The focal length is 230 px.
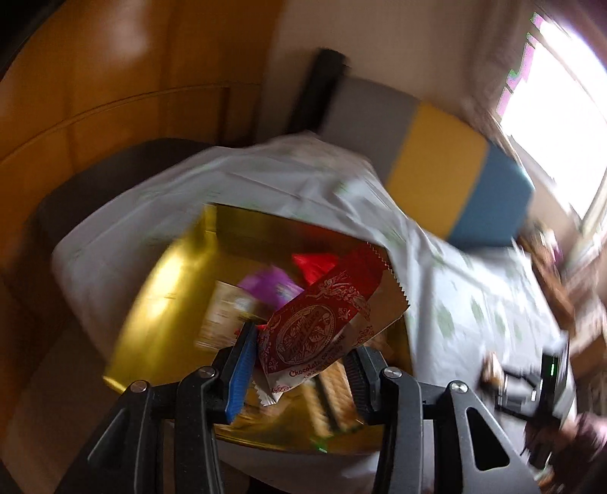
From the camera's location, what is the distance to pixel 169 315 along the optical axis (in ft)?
0.768

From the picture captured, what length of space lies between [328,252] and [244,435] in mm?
268

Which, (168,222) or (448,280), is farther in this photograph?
(448,280)

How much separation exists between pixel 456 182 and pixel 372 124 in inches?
17.89

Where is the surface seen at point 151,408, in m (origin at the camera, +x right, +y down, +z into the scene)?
(-0.049, 0.048, 0.056)

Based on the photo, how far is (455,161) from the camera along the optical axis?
2.573 feet

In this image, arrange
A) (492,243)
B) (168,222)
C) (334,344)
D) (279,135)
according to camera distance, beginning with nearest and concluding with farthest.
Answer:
(334,344) < (168,222) < (492,243) < (279,135)

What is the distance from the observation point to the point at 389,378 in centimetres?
7.0

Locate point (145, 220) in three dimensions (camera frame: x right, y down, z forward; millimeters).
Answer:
(-260, -77, 332)

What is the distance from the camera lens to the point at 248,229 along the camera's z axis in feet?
1.108

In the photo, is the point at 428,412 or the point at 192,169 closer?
the point at 428,412

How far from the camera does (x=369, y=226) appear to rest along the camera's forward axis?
45.1cm

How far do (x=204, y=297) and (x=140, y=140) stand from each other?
760 millimetres

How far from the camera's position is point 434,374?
25.0 centimetres

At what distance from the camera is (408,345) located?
0.215 meters

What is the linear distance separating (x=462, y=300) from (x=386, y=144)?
78.6 centimetres

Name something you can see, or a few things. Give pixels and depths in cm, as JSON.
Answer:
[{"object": "red packet", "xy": [323, 323], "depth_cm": 9.7}]

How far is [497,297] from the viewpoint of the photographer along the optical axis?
42.2cm
